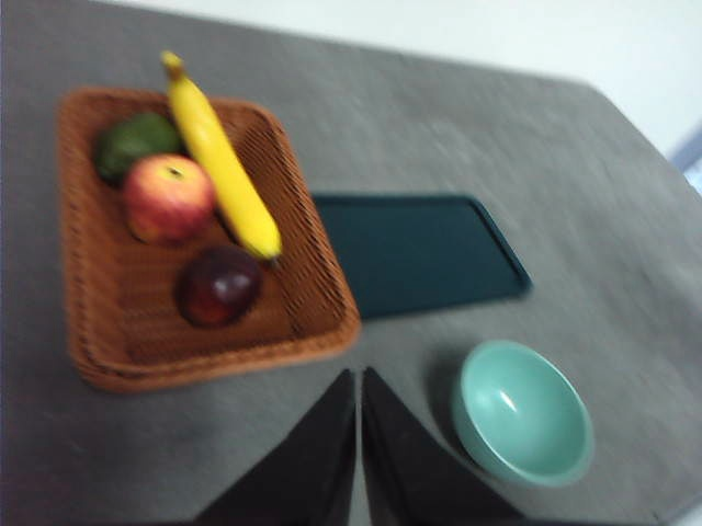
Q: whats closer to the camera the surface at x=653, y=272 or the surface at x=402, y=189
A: the surface at x=402, y=189
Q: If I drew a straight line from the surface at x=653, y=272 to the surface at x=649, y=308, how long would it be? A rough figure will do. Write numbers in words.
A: nine centimetres
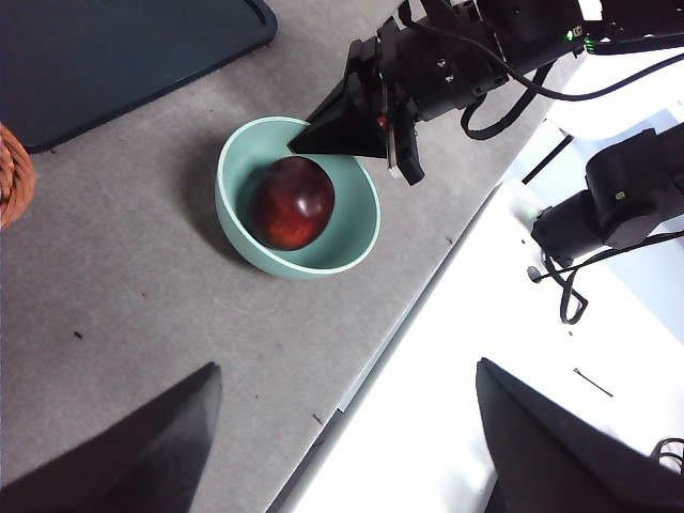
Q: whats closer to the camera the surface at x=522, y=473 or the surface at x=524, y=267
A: the surface at x=522, y=473
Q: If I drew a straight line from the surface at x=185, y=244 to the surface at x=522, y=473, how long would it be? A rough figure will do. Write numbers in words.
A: twenty-nine centimetres
